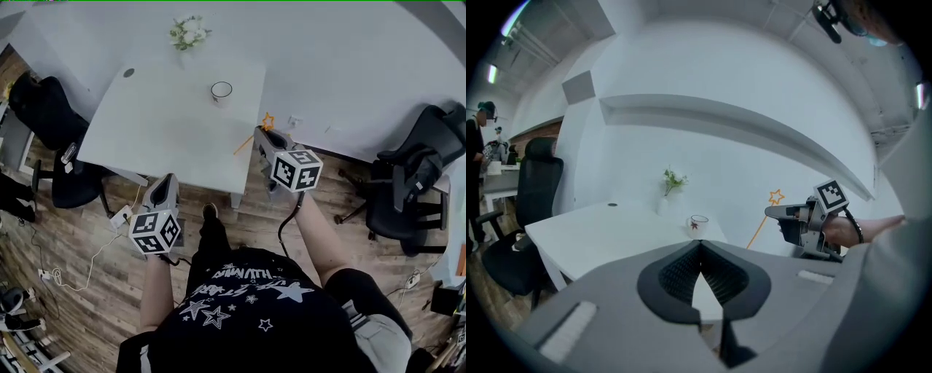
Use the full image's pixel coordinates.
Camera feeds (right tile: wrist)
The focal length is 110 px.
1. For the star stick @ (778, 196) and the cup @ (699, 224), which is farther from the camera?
star stick
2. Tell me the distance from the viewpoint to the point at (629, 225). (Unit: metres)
0.435
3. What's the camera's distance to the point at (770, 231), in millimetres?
757
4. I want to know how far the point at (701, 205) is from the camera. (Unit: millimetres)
708
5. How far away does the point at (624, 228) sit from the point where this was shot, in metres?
0.403
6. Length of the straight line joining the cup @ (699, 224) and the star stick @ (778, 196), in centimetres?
66.8
